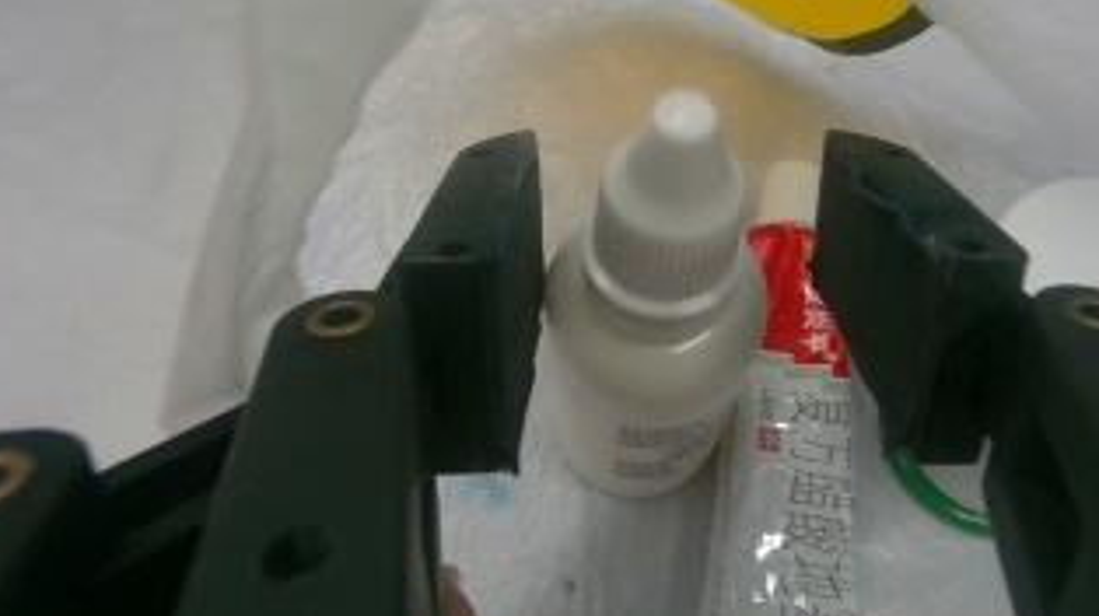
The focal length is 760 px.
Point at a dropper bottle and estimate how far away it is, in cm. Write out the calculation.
Location: (652, 334)
Endpoints: (547, 294), (764, 294)
Span in the image = 764 − 547 = 217 px
Actual span ≈ 2.9 cm
Depth = focal length × actual span ÷ span in the image = 760 × 2.9 ÷ 217 = 10.2 cm
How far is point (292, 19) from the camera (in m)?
0.185
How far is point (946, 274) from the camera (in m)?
0.079
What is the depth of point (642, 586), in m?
0.124
